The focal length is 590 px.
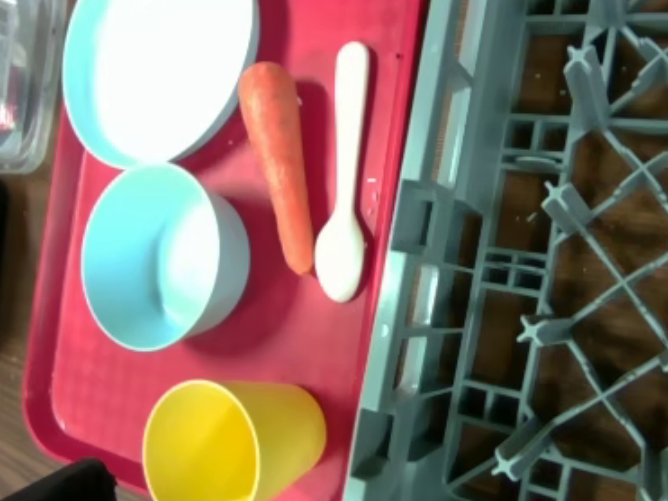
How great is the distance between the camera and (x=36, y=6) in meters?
0.519

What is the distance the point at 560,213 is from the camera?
0.786ft

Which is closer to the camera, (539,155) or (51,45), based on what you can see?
(539,155)

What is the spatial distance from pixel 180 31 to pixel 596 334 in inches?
13.98

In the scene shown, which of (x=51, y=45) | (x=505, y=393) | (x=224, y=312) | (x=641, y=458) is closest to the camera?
(x=641, y=458)

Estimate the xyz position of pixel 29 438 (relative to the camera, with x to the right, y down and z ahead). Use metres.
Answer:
(-0.247, 0.154, 0.495)

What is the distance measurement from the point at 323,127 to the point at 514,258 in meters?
0.153

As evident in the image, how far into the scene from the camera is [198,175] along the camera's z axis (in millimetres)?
427

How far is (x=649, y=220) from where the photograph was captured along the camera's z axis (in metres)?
0.270

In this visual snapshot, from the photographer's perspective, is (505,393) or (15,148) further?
(15,148)

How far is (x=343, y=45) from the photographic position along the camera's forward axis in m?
0.376

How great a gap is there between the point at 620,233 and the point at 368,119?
0.162m

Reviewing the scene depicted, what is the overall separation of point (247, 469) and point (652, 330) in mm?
229

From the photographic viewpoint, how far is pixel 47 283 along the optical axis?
0.485 m

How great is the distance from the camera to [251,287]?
393mm

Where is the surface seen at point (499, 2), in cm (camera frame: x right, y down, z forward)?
(7.9, -11.7, 27.4)

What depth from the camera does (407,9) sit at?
0.349m

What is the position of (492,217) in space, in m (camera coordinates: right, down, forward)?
(0.084, -0.017, 0.301)

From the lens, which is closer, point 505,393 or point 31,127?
point 505,393

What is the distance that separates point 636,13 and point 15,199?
0.500m

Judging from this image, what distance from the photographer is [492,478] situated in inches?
11.44

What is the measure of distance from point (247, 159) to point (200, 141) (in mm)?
35

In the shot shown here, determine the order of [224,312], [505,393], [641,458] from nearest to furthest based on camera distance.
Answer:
1. [641,458]
2. [505,393]
3. [224,312]
